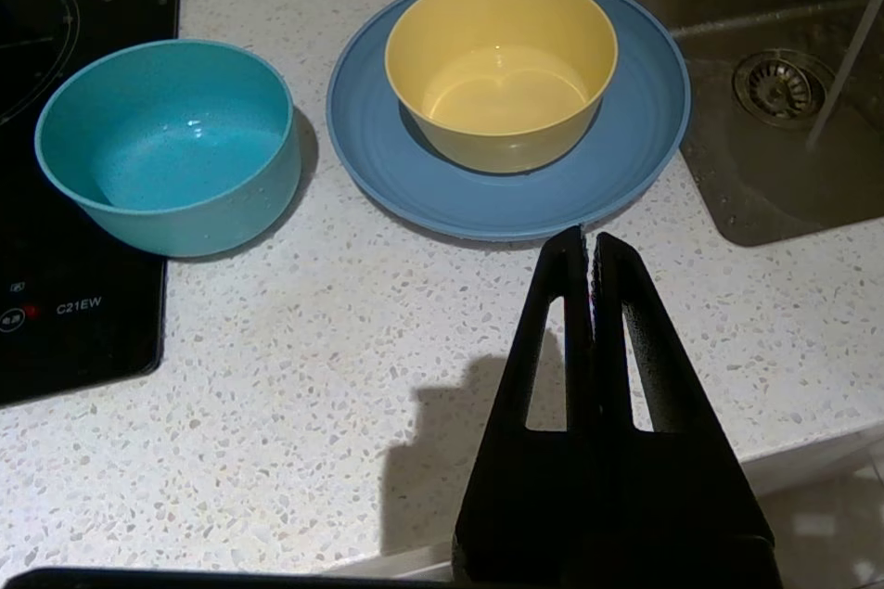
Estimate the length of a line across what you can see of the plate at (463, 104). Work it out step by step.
Physical size ≈ 20.2 cm
Opposite edges: (326, 104), (689, 104)
Size in the image = 689 − 326 = 363 px
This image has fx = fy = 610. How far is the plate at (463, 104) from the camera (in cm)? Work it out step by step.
Depth = focal length × physical size ÷ size in the image = 610 × 20.2 ÷ 363 = 33.9 cm
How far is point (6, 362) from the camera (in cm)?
29.1
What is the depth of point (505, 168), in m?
0.339
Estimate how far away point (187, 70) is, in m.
0.336
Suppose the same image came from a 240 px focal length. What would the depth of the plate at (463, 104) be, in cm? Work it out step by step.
Depth = focal length × physical size ÷ size in the image = 240 × 20.2 ÷ 363 = 13.4 cm
